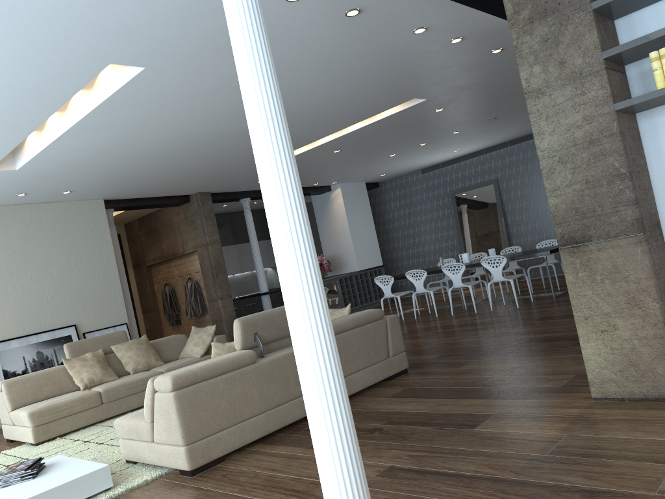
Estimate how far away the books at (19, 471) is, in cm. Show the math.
Endpoints: (0, 473), (44, 463)
True size ≈ 32.8 cm
Apparent size = √((44 − 0)² + (473 − 463)²) = 45 px
Focal length ≈ 580 px
Depth = focal length × true size / apparent size = 580 × 32.8 / 45 = 422.8 cm
